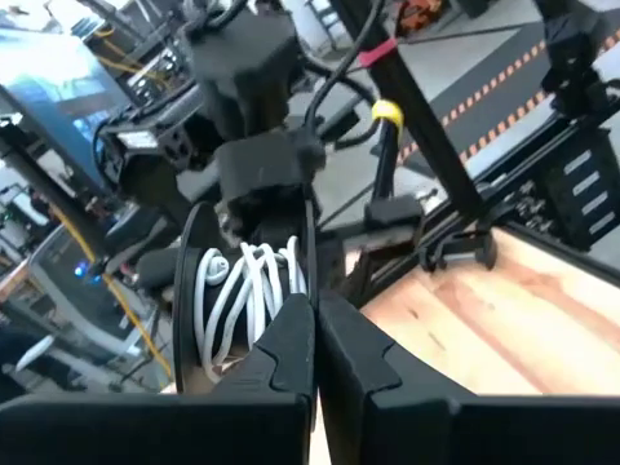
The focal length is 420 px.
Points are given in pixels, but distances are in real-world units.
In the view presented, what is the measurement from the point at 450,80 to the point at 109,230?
289.7 cm

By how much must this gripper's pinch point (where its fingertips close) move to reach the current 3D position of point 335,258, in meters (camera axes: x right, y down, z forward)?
(0.013, -0.004, 0.147)

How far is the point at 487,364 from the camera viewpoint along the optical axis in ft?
1.611

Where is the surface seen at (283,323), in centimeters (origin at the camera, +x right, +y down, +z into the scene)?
(-0.5, 1.8, 8.1)

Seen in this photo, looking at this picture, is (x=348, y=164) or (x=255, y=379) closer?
(x=255, y=379)

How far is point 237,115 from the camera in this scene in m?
0.267

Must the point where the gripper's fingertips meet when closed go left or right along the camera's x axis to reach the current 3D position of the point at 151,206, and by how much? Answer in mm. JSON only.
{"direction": "left", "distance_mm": 218}

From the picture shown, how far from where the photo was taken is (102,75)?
4.292 feet

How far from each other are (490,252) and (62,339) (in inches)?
82.24

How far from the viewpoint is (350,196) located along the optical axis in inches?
112.32

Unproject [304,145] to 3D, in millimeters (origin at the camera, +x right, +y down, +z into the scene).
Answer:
(-4, -48, 234)

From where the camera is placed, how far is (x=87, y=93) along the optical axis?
3.570 feet

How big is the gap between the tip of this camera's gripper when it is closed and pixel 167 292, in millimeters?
170

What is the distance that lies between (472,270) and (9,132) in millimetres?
969

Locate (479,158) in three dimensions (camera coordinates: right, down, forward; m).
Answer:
(0.863, -0.379, 2.207)

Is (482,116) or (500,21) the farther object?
(500,21)

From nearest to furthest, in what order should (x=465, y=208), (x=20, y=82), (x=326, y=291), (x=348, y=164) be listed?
(x=326, y=291), (x=465, y=208), (x=20, y=82), (x=348, y=164)

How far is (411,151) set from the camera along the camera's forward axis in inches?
110.40

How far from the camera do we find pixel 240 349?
0.117 metres

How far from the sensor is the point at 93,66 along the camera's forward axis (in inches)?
50.10

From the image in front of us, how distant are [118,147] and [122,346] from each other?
5.727ft

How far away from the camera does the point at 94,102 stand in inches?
43.12

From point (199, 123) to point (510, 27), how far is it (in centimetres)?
369.0

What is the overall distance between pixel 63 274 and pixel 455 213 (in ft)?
6.025

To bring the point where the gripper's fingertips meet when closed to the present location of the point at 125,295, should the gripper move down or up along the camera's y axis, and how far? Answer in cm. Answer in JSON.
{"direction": "down", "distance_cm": 14.8}

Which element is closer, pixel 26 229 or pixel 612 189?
pixel 612 189

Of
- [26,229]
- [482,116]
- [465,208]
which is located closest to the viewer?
[465,208]
